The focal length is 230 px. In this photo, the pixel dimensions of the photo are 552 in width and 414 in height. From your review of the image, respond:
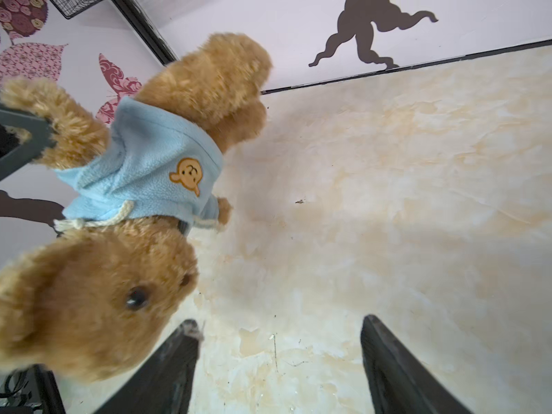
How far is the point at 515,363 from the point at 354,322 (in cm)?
12.4

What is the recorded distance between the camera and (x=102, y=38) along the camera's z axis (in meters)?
0.610

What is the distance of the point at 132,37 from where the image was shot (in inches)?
26.04

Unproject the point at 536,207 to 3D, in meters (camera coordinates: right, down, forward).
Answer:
(0.257, 0.000, 0.226)

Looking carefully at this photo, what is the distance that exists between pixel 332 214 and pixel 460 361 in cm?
18.8

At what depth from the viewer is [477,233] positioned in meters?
0.238

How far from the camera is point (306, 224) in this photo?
1.124ft

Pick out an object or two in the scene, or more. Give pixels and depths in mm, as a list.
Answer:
- orange bear-face emblem (188,173): 207 mm
- small paw (223,209): 296 mm
- light blue shirt (150,168): 187 mm

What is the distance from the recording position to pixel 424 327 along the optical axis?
0.221m

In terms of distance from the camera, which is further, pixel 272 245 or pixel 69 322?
pixel 272 245

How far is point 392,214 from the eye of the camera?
0.953 feet

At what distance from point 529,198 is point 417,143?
0.434 feet

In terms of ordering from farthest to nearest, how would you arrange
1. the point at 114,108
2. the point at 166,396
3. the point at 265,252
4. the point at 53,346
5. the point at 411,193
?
the point at 114,108 → the point at 265,252 → the point at 411,193 → the point at 53,346 → the point at 166,396

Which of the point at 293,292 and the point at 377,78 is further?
the point at 377,78

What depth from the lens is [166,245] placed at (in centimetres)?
18.7

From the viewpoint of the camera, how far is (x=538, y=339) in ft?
0.607

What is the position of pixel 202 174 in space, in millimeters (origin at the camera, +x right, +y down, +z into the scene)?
(-69, -29, 218)

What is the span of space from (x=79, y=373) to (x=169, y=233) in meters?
0.098
